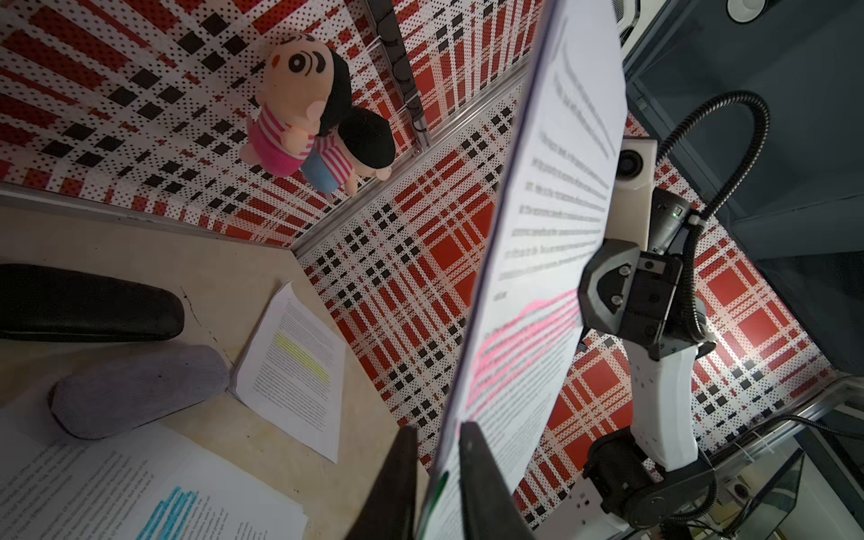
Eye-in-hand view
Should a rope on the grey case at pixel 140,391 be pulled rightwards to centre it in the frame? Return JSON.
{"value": "yes"}
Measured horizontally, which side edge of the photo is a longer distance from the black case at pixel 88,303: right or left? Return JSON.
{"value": "right"}
